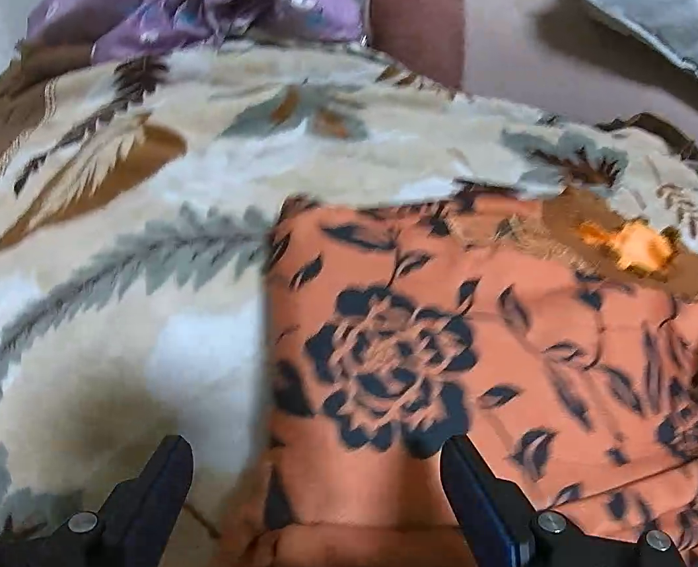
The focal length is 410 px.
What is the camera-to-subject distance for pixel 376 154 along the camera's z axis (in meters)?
0.299

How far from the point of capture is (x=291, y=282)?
0.575 feet

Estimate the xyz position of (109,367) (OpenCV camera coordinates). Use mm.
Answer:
(-107, 36, 156)

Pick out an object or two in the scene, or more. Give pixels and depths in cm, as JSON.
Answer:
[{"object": "orange floral garment", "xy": [514, 376], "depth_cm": 16.0}]

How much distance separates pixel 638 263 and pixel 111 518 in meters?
0.311

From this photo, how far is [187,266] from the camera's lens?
0.200m

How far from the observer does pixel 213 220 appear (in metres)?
0.227

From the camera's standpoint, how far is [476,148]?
32.6cm

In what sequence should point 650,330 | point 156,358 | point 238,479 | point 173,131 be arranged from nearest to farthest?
1. point 238,479
2. point 156,358
3. point 650,330
4. point 173,131

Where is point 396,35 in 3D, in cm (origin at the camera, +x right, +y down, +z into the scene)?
(6.2, -29.7, 41.8)

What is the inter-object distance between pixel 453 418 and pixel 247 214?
165 mm

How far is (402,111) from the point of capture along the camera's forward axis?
0.356 metres

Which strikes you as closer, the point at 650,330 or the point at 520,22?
the point at 650,330

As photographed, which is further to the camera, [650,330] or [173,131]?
[173,131]

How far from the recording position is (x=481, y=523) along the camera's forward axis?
79 millimetres

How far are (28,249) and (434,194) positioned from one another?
281 mm

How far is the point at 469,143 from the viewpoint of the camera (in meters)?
0.330
